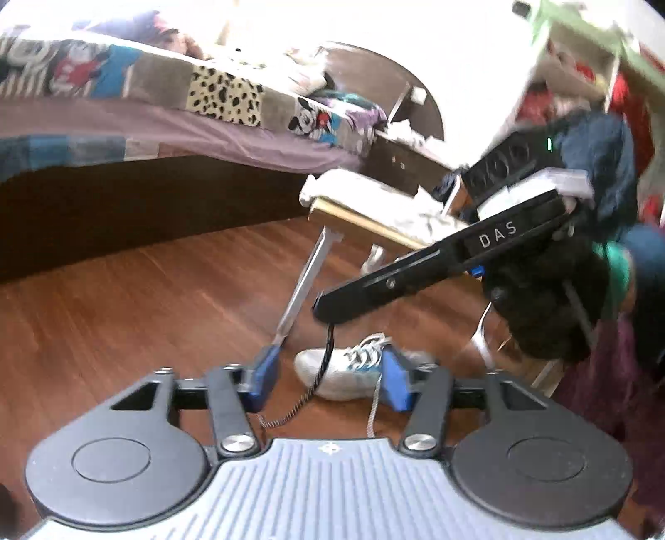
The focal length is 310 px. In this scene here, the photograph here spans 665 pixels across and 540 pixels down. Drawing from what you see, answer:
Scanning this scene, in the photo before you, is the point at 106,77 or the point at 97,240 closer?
the point at 106,77

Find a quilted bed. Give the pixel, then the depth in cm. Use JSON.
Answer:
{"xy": [166, 108], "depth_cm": 58.1}

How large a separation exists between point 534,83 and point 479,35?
0.529m

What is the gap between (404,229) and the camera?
431 millimetres

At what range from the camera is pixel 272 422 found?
44.4 cm

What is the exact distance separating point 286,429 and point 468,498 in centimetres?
46.2

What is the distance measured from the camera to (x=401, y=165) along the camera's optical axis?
4.802ft

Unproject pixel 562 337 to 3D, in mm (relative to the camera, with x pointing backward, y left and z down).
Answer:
(-173, -166, 43)

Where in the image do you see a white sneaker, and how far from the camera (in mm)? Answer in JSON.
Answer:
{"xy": [353, 374], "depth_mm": 516}

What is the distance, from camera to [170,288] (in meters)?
0.624

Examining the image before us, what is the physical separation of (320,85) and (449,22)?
0.973 m

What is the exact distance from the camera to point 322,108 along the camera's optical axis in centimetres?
114.4

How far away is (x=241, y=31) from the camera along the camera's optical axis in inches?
79.37

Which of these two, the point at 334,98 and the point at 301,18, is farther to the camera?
the point at 301,18

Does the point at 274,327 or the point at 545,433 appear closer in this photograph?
the point at 545,433

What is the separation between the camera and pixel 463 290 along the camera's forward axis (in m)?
1.294

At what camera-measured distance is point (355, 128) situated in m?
1.411

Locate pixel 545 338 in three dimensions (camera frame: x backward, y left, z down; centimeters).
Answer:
(-17.9, -15.3, 4.4)

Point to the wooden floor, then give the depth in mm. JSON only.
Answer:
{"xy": [124, 312], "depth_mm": 504}

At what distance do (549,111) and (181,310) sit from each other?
1635mm

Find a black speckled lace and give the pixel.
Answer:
(322,374)
